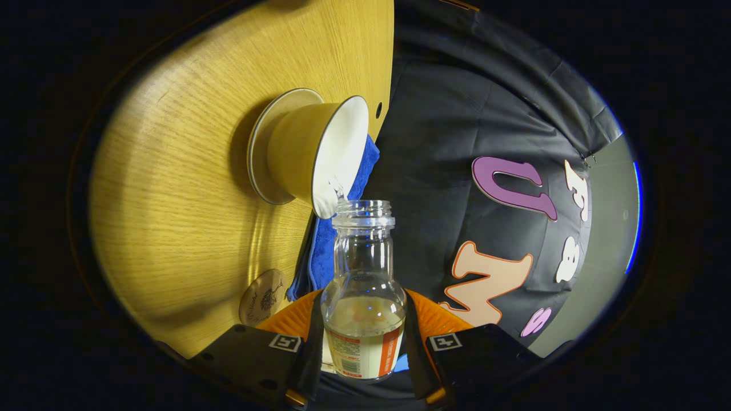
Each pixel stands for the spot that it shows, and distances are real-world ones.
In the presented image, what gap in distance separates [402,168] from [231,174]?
1.652 feet

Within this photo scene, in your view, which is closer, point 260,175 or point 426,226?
point 260,175

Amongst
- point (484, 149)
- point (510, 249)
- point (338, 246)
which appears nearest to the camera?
point (338, 246)

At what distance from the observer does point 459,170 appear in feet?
1.628

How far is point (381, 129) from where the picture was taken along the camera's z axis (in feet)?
1.896

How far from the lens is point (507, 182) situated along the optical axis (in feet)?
1.492

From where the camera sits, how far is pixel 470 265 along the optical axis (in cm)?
42.0

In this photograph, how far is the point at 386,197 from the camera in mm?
519

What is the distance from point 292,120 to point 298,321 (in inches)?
4.68

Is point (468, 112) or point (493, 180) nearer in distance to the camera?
point (493, 180)

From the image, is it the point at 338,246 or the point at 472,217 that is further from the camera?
the point at 472,217

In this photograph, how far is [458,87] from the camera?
1.724ft

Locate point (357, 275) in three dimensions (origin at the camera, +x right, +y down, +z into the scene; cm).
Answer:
(-0.5, 4.2, 9.6)

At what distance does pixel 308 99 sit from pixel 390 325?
0.161 m

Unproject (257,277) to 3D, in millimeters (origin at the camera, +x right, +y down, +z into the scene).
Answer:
(-91, 64, 122)

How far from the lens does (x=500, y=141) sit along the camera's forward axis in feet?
1.625

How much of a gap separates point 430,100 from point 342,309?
779 mm

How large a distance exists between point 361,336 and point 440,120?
0.700 metres

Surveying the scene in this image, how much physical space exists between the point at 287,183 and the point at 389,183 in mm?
467

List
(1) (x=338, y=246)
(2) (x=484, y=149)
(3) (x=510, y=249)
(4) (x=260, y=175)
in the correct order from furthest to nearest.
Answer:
(2) (x=484, y=149)
(3) (x=510, y=249)
(1) (x=338, y=246)
(4) (x=260, y=175)

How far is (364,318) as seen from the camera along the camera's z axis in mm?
83

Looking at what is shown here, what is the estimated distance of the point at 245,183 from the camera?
8.9cm

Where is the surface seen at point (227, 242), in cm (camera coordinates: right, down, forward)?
(-8.2, 2.2, 8.3)
